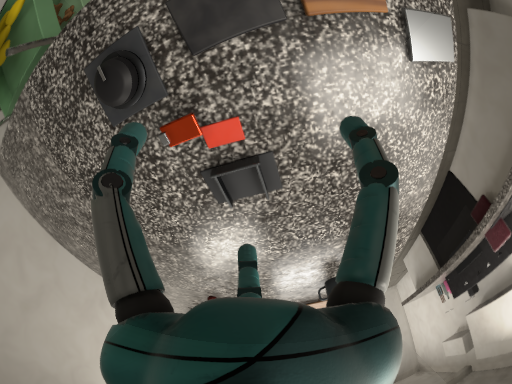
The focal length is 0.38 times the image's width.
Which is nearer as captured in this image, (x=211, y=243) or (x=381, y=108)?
(x=381, y=108)

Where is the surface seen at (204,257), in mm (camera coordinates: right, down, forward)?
(-160, 204, 566)

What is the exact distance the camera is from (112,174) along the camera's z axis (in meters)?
0.07

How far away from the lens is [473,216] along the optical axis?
110.2 cm

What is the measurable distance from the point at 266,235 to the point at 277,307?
1.565 feet

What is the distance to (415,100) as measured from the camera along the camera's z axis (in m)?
0.26

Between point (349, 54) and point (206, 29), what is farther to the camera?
point (349, 54)

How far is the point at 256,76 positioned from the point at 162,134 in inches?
6.38

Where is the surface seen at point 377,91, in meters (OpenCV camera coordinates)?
(0.207, -0.171, 0.255)

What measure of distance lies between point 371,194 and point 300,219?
1.325 feet

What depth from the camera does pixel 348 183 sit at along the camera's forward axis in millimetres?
389

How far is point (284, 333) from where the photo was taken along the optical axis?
23 mm

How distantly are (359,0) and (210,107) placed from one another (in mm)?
287

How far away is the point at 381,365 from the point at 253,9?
31.3 cm

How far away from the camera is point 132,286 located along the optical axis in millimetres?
43

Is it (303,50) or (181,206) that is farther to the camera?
(181,206)

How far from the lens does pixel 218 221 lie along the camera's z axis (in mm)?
452

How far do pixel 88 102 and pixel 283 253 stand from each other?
0.62 meters

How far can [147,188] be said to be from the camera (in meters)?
0.38

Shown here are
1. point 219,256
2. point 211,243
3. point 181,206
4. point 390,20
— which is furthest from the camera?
point 219,256

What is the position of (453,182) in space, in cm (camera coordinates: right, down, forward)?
(240.1, -11.5, 148.1)

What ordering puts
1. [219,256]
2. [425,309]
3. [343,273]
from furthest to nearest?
[425,309]
[219,256]
[343,273]

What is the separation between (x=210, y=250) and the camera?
0.54 meters
